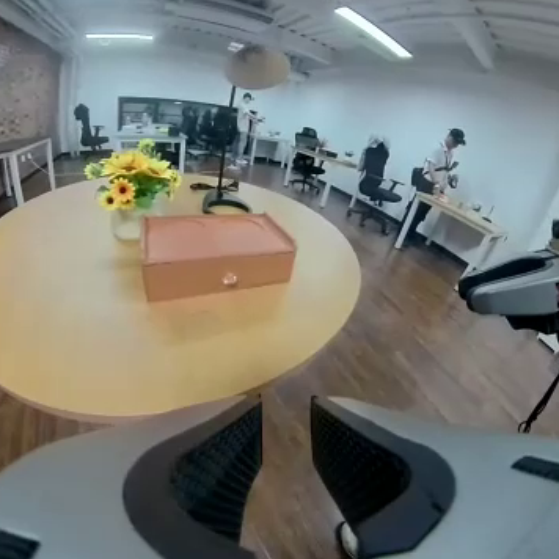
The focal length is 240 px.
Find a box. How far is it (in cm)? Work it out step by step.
Pixel: (215, 256)
Edges: (141, 259), (295, 252)
Size in the image = √((295 - 141)² + (259 - 252)²) = 154 px
True size ≈ 23.1 cm
Depth = focal length · true size / size in the image = 240 · 23.1 / 154 = 36.0 cm
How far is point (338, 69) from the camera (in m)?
4.073
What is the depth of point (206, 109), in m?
4.565
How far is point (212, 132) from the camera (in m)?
4.918
